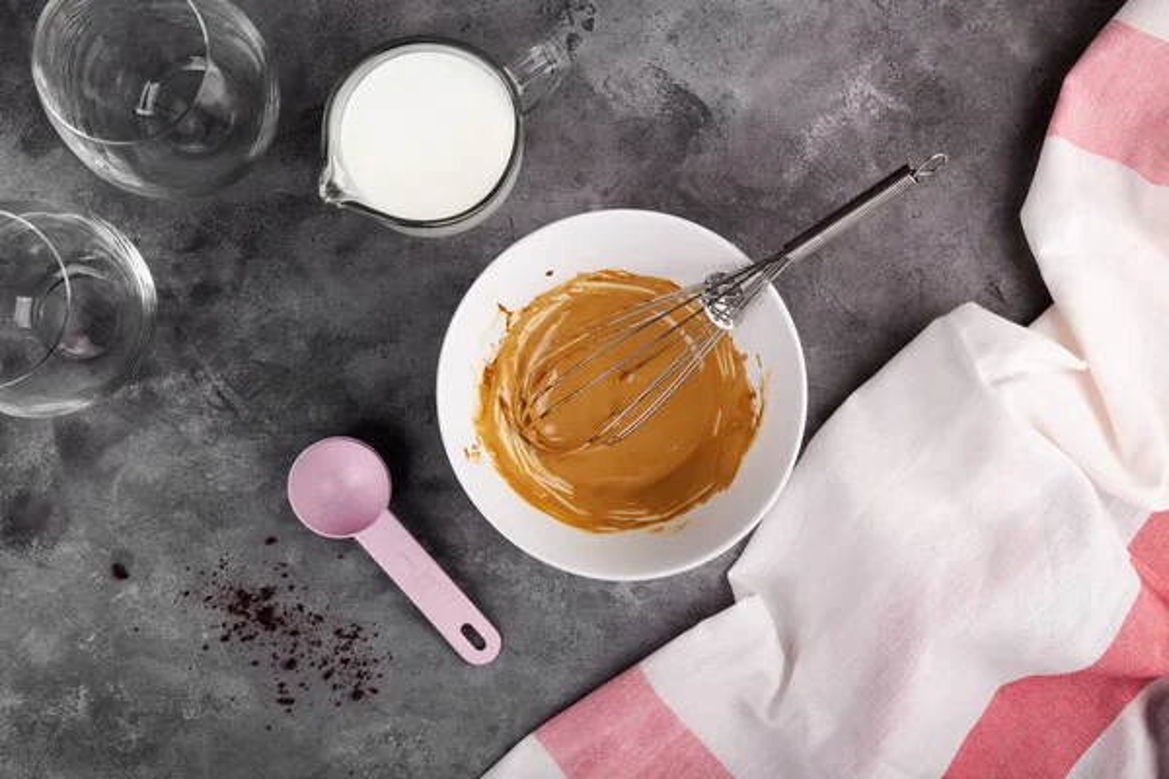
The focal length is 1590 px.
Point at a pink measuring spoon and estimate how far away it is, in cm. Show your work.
Position in the image: (367, 519)
Edges: (304, 450), (493, 659)
Size in pixels = √((493 - 304)² + (659 - 450)²) = 282 px
Physical size ≈ 11.8 cm
Distance = focal length × physical size / size in pixels = 1590 × 11.8 / 282 = 66.5 cm
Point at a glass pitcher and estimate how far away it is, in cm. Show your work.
Position in the image: (431, 131)
Edges: (320, 193), (567, 57)
Size in pixels = √((567 - 320)² + (193 - 57)²) = 282 px
Physical size ≈ 11.3 cm
Distance = focal length × physical size / size in pixels = 1590 × 11.3 / 282 = 63.7 cm
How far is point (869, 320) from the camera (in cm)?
67.9
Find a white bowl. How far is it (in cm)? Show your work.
Position in the image: (643, 258)
Edges: (534, 234), (710, 557)
Size in pixels = √((710 - 534)² + (557 - 234)²) = 368 px
Physical size ≈ 14.6 cm
Distance = focal length × physical size / size in pixels = 1590 × 14.6 / 368 = 63.1 cm
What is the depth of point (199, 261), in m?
0.68
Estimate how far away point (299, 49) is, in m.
0.68
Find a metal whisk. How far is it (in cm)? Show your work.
Position in the image: (684, 322)
Edges: (521, 427), (945, 158)
Size in pixels = √((945 - 521)² + (427 - 158)²) = 502 px
Physical size ≈ 20.8 cm
Distance = focal length × physical size / size in pixels = 1590 × 20.8 / 502 = 65.9 cm
